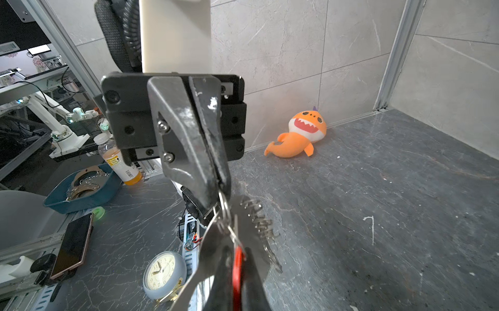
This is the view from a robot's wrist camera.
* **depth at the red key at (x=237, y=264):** 0.078 meters
